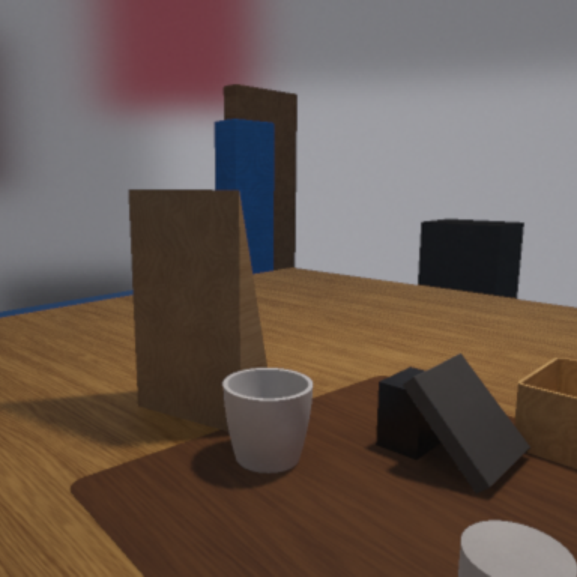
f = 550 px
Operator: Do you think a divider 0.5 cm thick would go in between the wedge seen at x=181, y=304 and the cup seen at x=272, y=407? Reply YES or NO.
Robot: YES.
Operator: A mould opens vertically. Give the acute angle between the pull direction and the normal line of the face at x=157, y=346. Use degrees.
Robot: 90°.
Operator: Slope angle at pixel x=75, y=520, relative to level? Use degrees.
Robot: 0°.
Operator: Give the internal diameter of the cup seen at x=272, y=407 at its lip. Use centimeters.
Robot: 5.6 cm.
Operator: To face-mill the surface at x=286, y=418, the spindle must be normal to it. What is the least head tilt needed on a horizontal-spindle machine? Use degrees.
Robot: 6°.
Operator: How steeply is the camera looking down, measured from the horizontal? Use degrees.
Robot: 11°.
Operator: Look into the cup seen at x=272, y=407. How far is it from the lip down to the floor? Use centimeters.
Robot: 5.2 cm.
